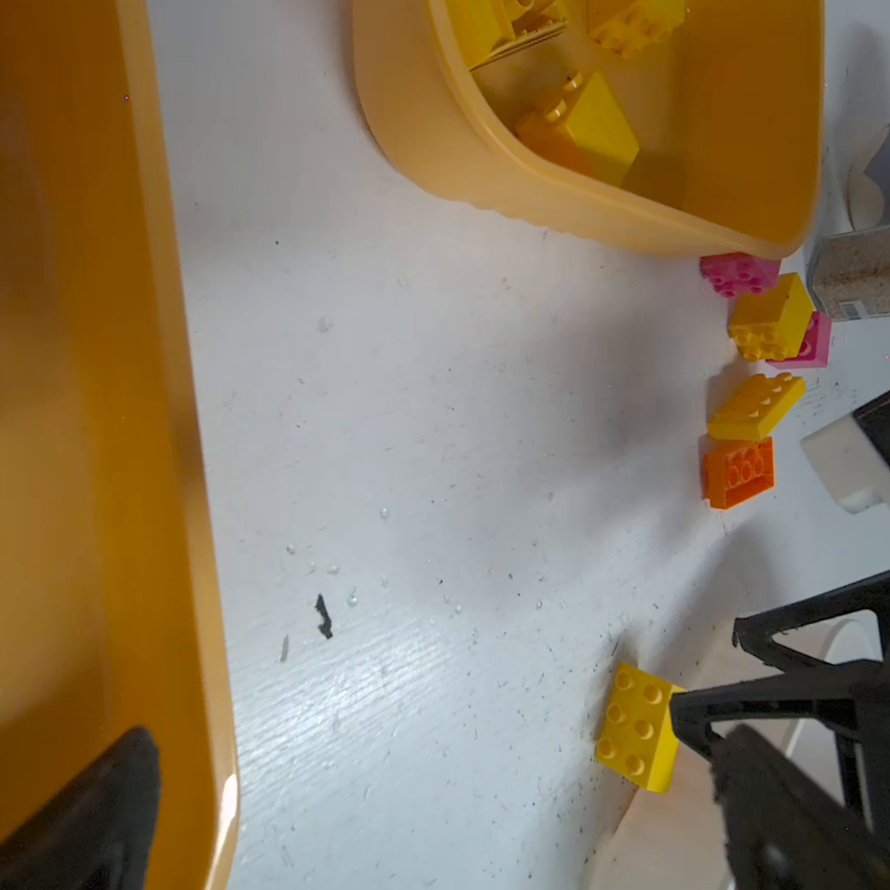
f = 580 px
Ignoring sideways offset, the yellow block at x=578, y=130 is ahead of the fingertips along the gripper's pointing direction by 19.3 cm.
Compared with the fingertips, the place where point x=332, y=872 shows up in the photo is lower.
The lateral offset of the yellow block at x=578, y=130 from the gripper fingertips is 6.0 cm right.
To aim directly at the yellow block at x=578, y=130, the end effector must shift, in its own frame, up.
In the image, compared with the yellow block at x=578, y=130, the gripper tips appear lower.
